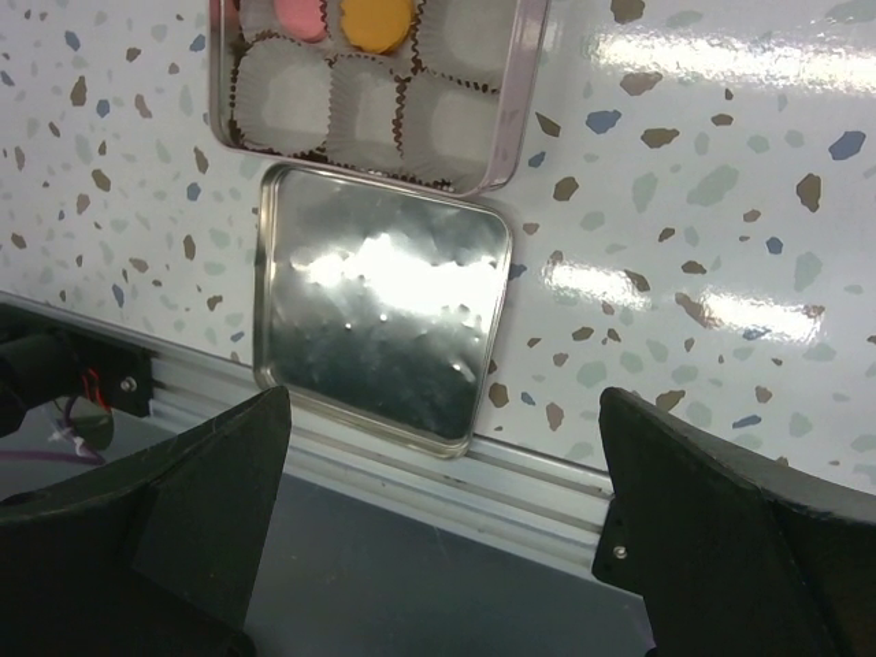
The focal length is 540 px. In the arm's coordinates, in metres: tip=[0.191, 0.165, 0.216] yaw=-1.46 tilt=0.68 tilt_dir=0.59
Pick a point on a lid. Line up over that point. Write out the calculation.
Lid: at (381, 279)
Where the gripper would land: (565, 278)
Error right in the image ≈ -0.128 m
Error up in the image ≈ -0.009 m
Image right, in the arm's axes = (cos(yaw), sin(yaw)) = (cos(-1.46), sin(-1.46)) = (0.111, -0.994)
Image up, in the arm's axes = (-sin(yaw), cos(yaw)) = (0.994, 0.111)
Move = error right · image right + error up · image up = -0.128 · (0.111, -0.994) + (-0.009) · (0.994, 0.111) = (-0.023, 0.126) m
Goal = tip + move = (0.191, 0.165) + (-0.023, 0.126) = (0.168, 0.291) m
Distance to move = √((-0.023)² + 0.126²) = 0.128 m
Lined up before the move (within 0.02 m)? 0.128 ≥ 0.02, so no
